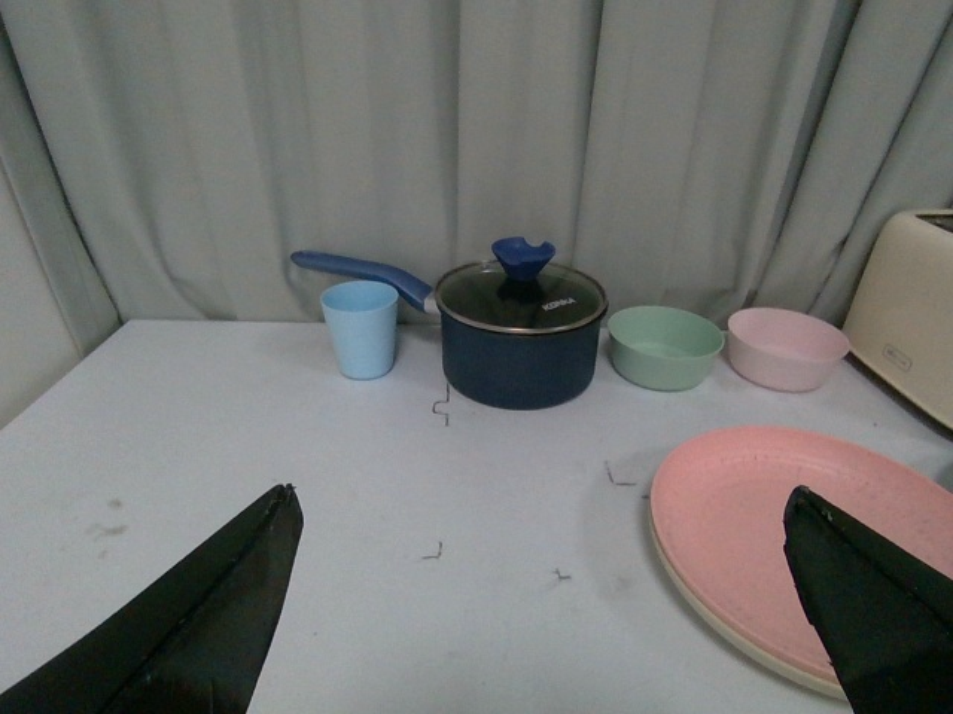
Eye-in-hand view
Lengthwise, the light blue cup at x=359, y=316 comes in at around 4.1 inches.
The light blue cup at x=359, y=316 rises 3.3 inches from the table.
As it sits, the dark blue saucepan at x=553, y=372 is 5.3 inches tall.
